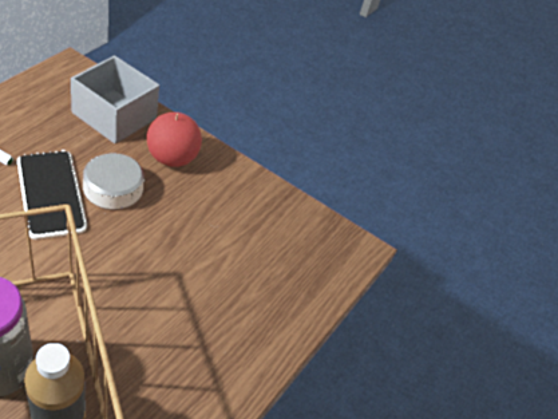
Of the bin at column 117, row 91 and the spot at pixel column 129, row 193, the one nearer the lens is the spot at pixel column 129, row 193.
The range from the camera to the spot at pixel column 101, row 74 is 100.5 cm.
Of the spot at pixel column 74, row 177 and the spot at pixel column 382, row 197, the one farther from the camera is the spot at pixel column 382, row 197.
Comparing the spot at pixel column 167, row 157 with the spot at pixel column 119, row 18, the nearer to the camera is the spot at pixel column 167, row 157.
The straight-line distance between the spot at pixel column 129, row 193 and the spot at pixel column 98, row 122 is 16.9 cm.
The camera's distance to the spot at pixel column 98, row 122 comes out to 97.0 cm.
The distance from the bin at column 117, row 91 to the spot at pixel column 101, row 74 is 5.3 cm.
